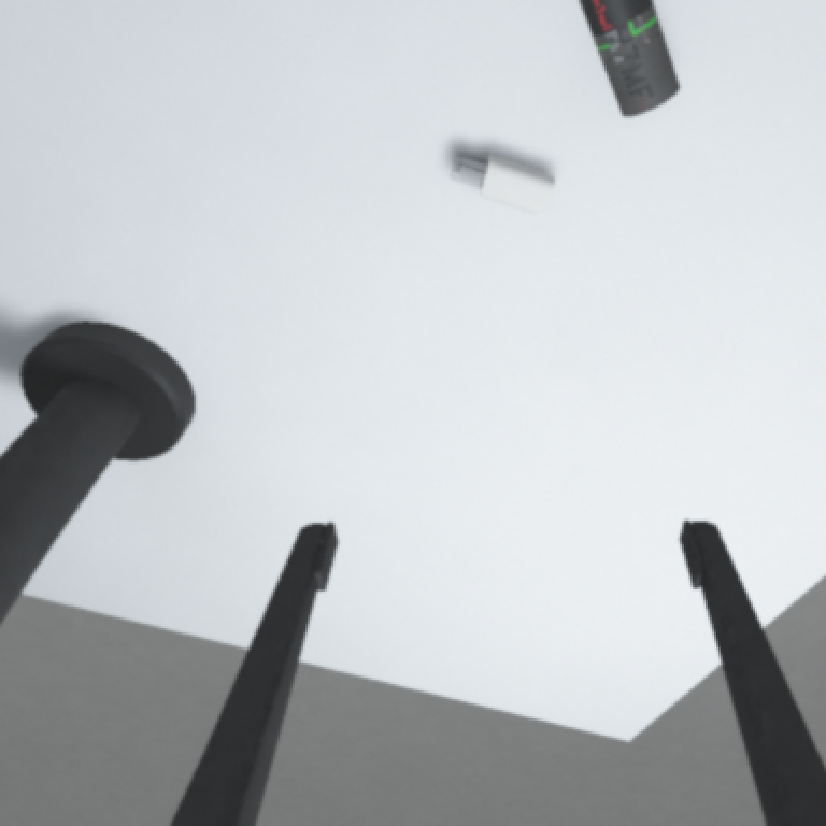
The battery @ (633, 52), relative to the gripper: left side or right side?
Right, judging by the image.

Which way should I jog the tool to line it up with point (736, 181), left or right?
Point (736, 181)? right.

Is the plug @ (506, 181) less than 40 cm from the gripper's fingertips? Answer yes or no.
Yes.

